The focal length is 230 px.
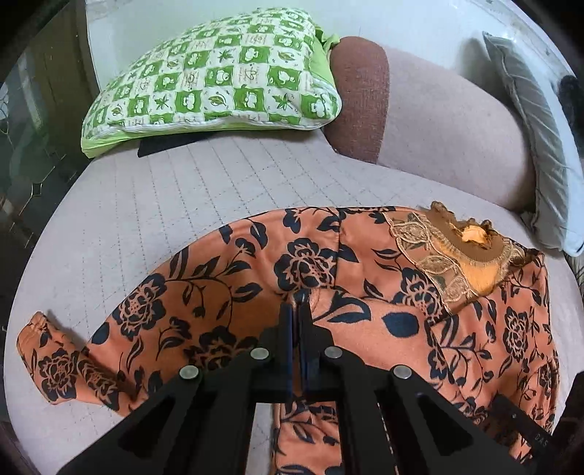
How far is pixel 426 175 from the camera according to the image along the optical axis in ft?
1.19

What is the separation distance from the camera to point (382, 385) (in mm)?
61

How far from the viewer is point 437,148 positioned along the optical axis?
0.32 metres

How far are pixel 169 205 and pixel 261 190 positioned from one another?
122mm

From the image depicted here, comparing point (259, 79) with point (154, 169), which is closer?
point (259, 79)

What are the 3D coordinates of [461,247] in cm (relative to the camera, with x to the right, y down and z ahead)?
(22.6, 0.1, 23.3)

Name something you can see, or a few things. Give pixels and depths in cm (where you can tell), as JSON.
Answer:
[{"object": "grey cushion", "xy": [536, 135]}, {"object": "pinkish quilted sofa seat", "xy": [164, 205], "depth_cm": 25.0}]

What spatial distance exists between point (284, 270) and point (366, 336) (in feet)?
0.34

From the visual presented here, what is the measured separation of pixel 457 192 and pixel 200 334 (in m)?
0.47

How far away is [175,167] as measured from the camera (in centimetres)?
28.9

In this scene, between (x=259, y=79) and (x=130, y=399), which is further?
(x=259, y=79)

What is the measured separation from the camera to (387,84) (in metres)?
0.28

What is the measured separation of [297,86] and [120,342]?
1.238 feet

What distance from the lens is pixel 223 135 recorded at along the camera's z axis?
33.2 centimetres

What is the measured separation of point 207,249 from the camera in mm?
215

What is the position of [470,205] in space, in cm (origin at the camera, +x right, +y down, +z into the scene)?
(33.6, -8.0, 31.3)

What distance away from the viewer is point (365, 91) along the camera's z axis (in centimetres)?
30.1
